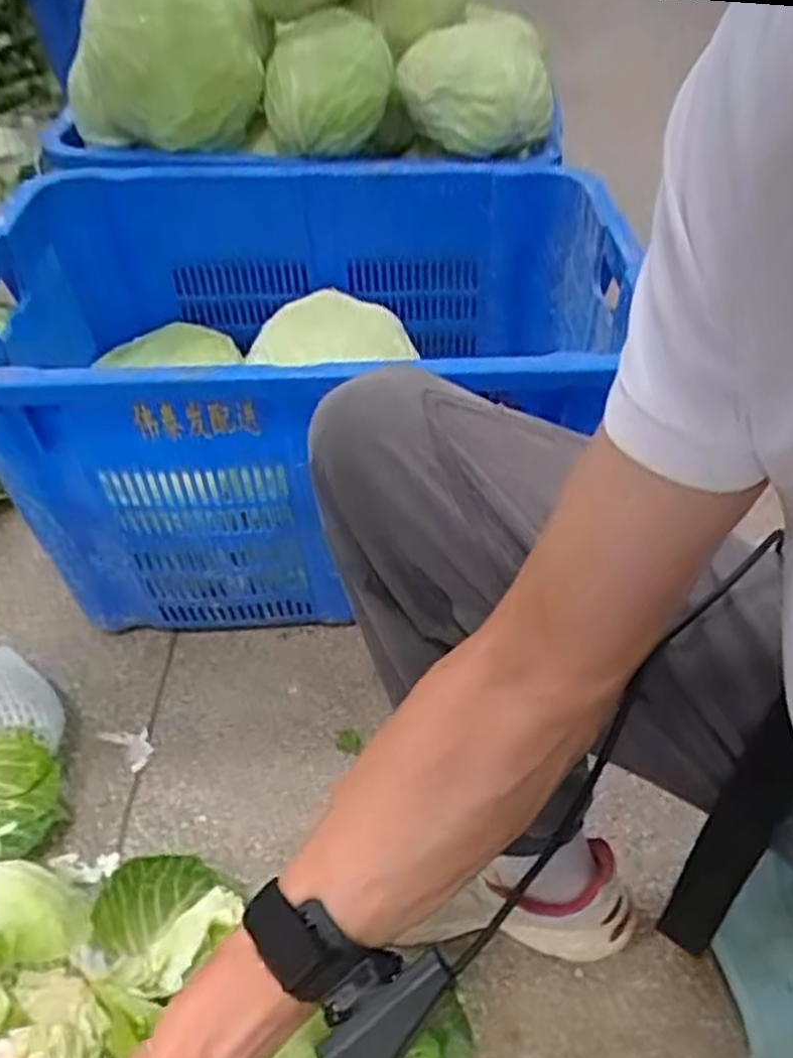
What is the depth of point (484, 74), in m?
0.908
